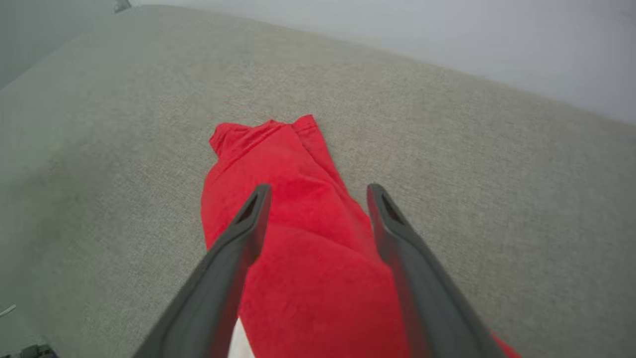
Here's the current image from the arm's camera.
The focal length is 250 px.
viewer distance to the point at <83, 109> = 31 centimeters
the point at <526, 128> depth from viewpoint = 27 centimeters
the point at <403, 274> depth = 7 centimeters
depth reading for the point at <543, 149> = 25 centimeters
